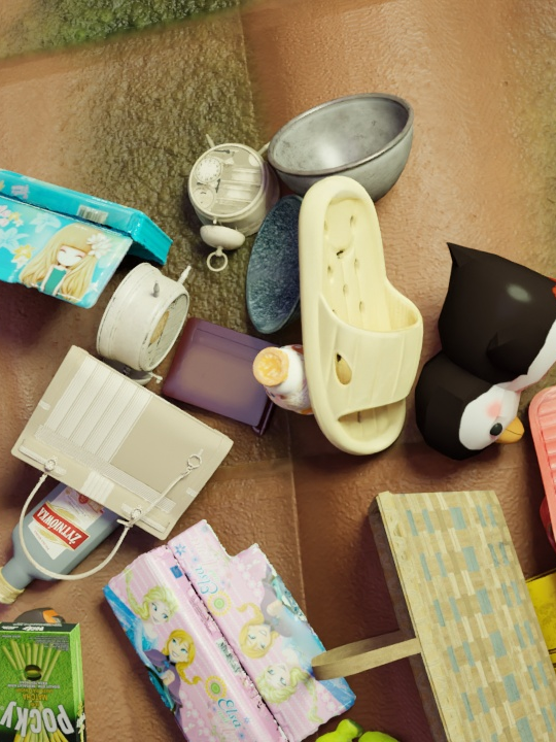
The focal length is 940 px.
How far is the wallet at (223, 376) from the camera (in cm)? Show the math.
Opposite edges: (171, 362), (272, 403)
True size ≈ 11.1 cm
Size in pixels = √((272 − 171)² + (403 − 362)²) = 109 px
Depth = focal length × true size / size in pixels = 940 × 11.1 / 109 = 95.7 cm
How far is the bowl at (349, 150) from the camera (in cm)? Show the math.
Opposite edges: (267, 147), (411, 147)
True size ≈ 14.1 cm
Size in pixels = 411 − 267 = 144 px
Depth = focal length × true size / size in pixels = 940 × 14.1 / 144 = 92.0 cm
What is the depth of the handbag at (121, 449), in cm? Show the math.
Opposite edges: (149, 390), (39, 572)
True size ≈ 20.3 cm
Size in pixels = √((149 − 39)² + (572 − 390)²) = 213 px
Depth = focal length × true size / size in pixels = 940 × 20.3 / 213 = 89.6 cm
